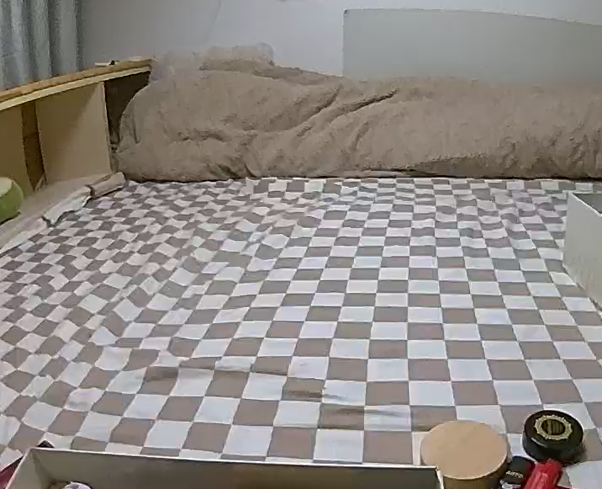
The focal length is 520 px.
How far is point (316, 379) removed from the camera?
47.7cm

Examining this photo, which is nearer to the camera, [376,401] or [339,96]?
[376,401]

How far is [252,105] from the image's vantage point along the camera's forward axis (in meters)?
1.228

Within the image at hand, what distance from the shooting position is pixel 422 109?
116.6 centimetres

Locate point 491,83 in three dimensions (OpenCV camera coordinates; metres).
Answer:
(0.432, -0.407, 1.169)

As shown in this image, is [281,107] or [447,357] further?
[281,107]

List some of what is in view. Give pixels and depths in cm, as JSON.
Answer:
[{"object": "checked bed", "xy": [319, 316], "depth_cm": 59.5}, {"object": "black puck", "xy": [555, 435], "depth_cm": 33.5}, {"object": "wooden lid", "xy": [464, 456], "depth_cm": 33.5}, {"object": "box", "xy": [242, 473], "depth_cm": 30.3}]

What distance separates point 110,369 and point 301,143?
778 millimetres

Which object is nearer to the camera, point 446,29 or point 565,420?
point 565,420

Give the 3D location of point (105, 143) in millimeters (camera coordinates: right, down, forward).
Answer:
(-518, -277, 1283)

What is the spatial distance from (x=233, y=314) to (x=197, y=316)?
0.048 metres

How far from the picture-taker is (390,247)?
766 millimetres

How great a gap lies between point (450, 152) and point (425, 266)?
0.492 m

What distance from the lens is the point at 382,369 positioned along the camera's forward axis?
480 mm

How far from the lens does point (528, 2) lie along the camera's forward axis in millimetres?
1209

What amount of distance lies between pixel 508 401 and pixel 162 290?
0.497 metres

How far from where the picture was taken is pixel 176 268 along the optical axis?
0.785m

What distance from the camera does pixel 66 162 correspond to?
1322mm
